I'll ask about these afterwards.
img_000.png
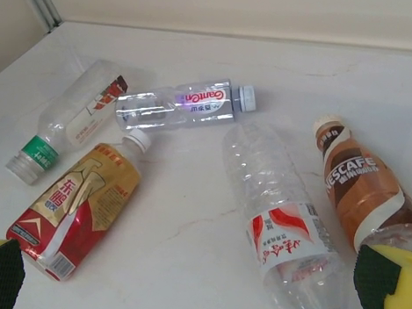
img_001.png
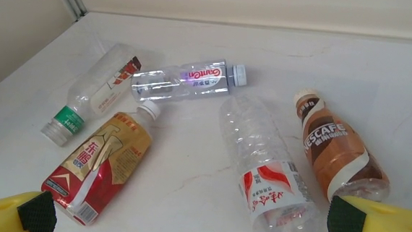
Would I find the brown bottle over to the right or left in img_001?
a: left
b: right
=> b
